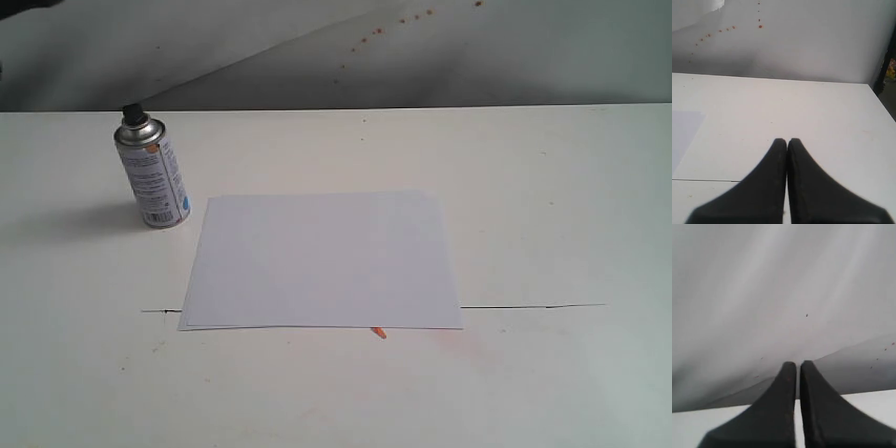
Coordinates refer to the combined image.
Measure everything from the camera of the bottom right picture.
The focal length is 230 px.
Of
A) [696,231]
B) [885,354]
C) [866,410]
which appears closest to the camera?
[696,231]

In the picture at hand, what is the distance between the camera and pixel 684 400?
24.35 inches

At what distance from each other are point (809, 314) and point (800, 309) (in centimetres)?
2.5

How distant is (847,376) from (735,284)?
398 millimetres

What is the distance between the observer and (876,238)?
0.425 m

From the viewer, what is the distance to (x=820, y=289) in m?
0.473

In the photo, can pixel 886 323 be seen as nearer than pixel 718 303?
No

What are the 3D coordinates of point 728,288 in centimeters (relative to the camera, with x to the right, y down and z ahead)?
(-10.8, -9.3, 45.1)

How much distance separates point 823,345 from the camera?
1.867 feet

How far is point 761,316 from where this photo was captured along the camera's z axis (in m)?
0.497

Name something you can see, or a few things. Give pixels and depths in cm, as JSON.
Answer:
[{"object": "grey backdrop", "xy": [788, 294], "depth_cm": 47.2}]

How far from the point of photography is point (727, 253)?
0.412 meters

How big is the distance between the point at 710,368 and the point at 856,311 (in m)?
0.373

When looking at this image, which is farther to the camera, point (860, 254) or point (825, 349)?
point (825, 349)

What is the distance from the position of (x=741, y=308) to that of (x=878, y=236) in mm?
303

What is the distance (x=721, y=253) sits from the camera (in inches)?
16.18

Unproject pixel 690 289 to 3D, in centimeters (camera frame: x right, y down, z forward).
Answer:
(-17.7, -8.9, 44.6)

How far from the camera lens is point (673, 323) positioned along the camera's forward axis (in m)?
0.487
